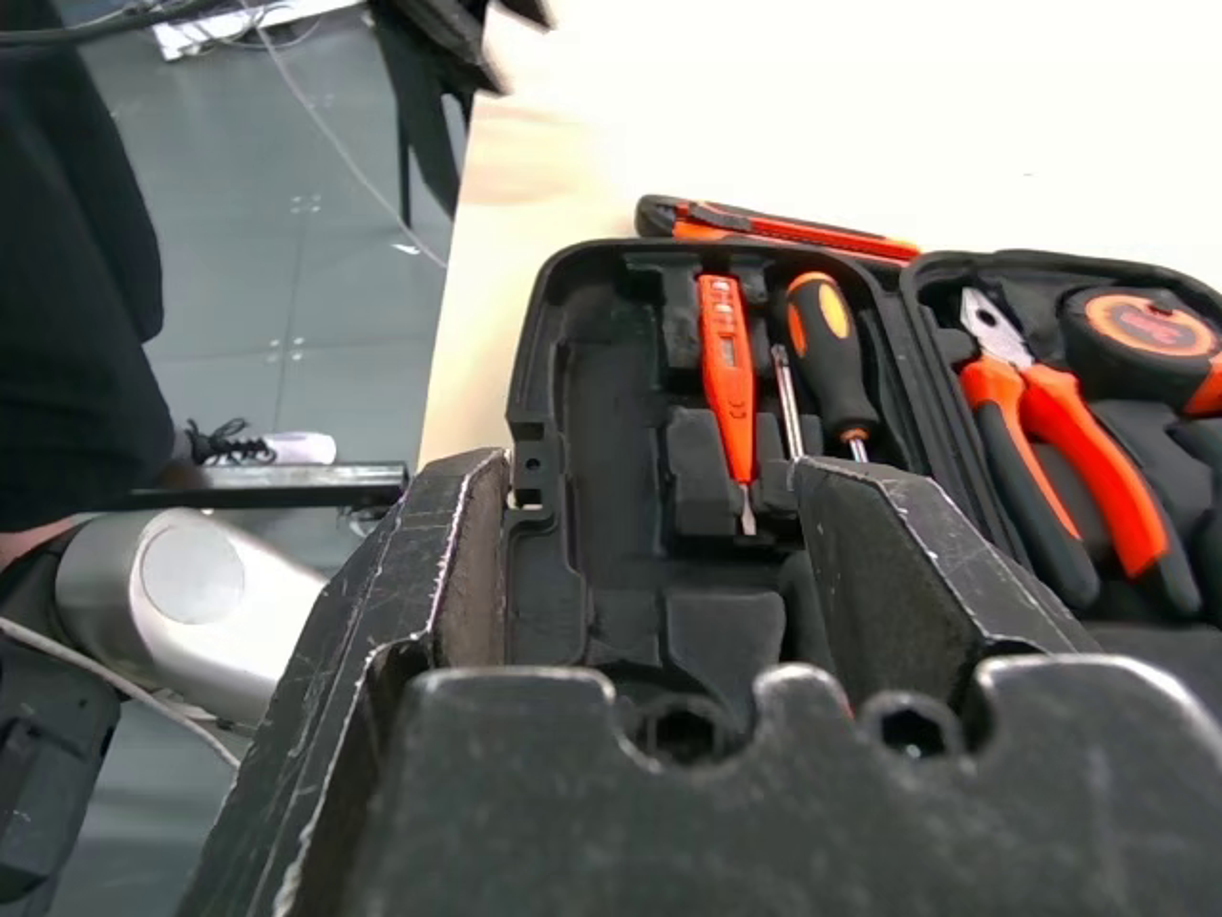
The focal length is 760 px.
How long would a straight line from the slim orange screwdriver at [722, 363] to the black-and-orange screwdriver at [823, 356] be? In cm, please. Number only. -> 3.9
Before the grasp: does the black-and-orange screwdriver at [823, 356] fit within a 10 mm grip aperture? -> no
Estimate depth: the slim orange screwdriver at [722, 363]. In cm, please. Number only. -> 27.9
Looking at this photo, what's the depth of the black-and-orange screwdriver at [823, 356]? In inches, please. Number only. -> 11.1
